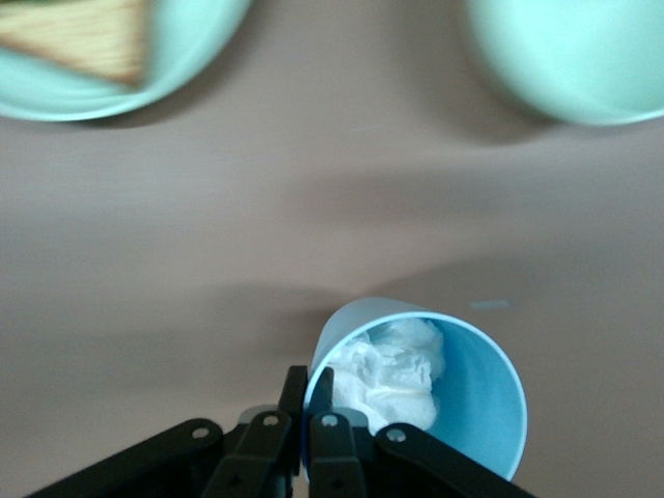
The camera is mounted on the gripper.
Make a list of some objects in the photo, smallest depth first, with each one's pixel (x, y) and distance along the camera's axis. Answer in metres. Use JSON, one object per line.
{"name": "bread slice", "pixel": [108, 39], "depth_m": 0.193}
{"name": "crumpled white tissue", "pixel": [387, 374], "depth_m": 0.195}
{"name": "mint green plate", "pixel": [187, 35], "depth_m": 0.208}
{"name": "mint green plate", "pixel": [584, 61], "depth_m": 0.219}

